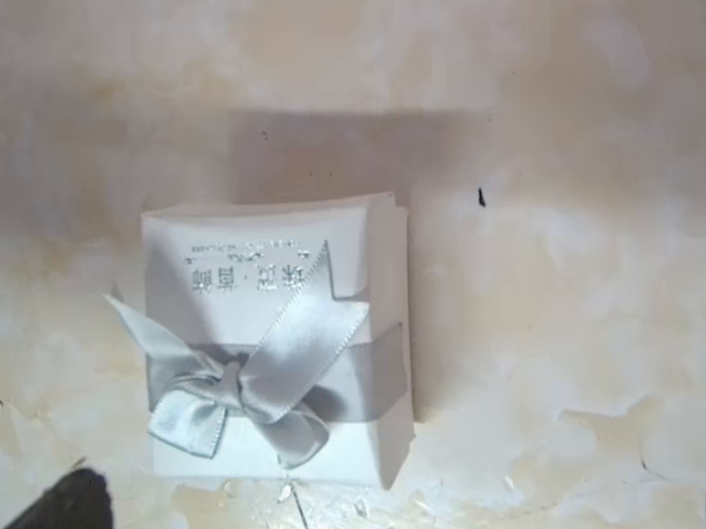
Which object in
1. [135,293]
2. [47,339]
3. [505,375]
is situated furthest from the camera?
[47,339]

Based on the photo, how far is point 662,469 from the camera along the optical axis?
18.6cm

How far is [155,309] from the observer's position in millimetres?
196

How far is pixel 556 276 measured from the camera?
195 mm

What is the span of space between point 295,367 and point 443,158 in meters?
0.082

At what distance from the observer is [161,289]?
0.195 m

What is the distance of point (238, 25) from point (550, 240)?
146mm

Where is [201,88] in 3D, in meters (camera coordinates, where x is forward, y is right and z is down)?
(0.250, -0.061, -0.069)

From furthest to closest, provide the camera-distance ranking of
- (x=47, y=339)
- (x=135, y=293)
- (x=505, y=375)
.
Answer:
(x=47, y=339) > (x=135, y=293) > (x=505, y=375)

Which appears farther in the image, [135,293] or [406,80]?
[135,293]

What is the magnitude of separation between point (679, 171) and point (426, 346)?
9.8 cm

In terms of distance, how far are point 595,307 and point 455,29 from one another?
0.324 feet

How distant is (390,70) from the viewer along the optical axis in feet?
0.708

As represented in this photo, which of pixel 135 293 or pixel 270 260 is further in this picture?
pixel 135 293

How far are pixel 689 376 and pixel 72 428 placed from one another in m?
0.238

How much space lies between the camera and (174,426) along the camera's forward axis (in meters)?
0.195

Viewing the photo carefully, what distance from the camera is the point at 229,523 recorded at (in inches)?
9.87

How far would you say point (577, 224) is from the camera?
19.2cm

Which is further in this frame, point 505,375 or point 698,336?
point 505,375

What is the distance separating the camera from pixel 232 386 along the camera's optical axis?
0.186m

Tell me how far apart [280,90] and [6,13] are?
159mm

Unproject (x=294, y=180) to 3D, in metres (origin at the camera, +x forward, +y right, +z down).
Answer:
(0.234, -0.022, -0.031)

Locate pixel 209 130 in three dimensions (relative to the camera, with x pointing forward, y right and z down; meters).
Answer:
(0.249, -0.057, -0.052)
